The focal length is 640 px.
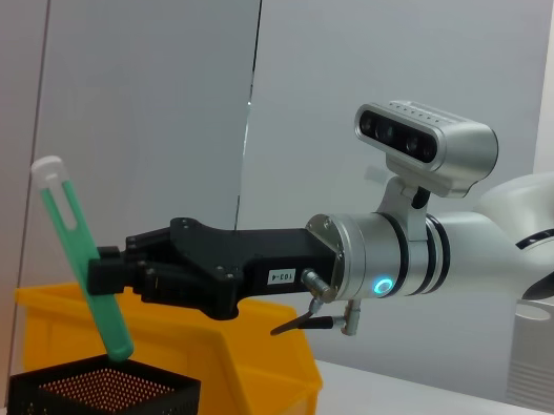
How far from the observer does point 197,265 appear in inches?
14.03

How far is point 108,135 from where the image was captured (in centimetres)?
66.8

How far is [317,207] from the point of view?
3.031ft

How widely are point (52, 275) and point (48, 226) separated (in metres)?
0.049

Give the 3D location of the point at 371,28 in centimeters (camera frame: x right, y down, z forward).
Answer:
(13.3, -25.2, 90.4)

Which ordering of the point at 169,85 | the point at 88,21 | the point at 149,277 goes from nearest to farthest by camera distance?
1. the point at 149,277
2. the point at 88,21
3. the point at 169,85

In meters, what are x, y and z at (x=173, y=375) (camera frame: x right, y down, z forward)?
(-0.059, 0.096, 0.368)

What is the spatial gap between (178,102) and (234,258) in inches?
17.64

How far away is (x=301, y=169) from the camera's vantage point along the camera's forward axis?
0.930 meters

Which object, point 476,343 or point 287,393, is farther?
point 476,343

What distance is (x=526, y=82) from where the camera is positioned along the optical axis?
0.854 meters

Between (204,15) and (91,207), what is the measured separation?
1.000 ft

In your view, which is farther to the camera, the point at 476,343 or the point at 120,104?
the point at 476,343

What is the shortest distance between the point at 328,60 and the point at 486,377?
0.491 metres

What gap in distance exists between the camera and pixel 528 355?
1.680m

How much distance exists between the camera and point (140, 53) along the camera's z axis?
70.2cm

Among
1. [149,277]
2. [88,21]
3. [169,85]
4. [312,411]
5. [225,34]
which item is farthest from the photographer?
[225,34]

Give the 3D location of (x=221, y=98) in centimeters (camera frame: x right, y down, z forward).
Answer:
(-7.6, -14.9, 87.0)

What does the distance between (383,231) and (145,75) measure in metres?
0.400

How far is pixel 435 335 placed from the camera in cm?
88.3

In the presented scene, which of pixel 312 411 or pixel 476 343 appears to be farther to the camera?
pixel 476 343

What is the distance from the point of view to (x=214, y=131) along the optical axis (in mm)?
865

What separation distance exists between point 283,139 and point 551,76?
1470mm
